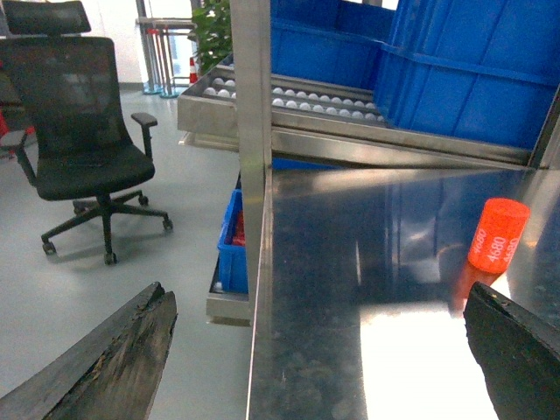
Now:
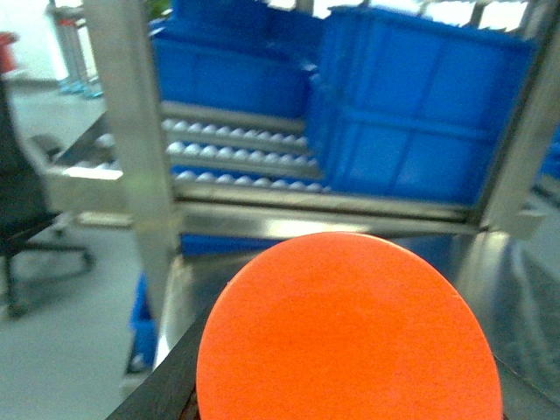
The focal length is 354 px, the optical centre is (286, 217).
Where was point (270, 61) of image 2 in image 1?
[345, 35]
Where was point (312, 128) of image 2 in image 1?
[380, 90]
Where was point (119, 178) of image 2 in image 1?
[232, 102]
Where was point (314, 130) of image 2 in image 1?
[383, 90]
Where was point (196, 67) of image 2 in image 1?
[281, 41]
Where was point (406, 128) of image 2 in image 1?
[469, 72]
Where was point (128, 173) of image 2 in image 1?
[242, 94]
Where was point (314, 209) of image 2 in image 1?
[384, 142]
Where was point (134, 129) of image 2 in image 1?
[251, 56]
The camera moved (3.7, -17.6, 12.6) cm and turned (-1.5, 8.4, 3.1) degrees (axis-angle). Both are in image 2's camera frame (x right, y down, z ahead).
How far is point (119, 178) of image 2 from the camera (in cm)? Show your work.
Same point in image 1: (232, 102)
Lens distortion: small
Without the rotation = (232, 102) rotated by (1.5, -8.4, -3.1) degrees = (170, 92)
Parallax in y = 92 − 178 = -86 px
Pixels from centre = 92 − 217 = -125 px
Depth = (focal length × move down − pixels from centre × move ahead) ÷ parallax = (354 × (-17.6) − (-125) × 12.6) ÷ (-86) = (-6230.4 − (-1575)) ÷ (-86) = -4655.4 ÷ (-86) = 54.1 cm
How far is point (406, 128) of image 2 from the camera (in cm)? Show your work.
Same point in image 1: (469, 72)
Lens distortion: small
Without the rotation = (469, 72) rotated by (1.5, -8.4, -3.1) degrees = (401, 62)
Parallax in y = 62 − 128 = -66 px
Pixels from centre = 62 − 217 = -155 px
Depth = (focal length × move down − pixels from centre × move ahead) ÷ parallax = (354 × (-17.6) − (-155) × 12.6) ÷ (-66) = (-6230.4 − (-1953)) ÷ (-66) = -4277.4 ÷ (-66) = 64.8 cm
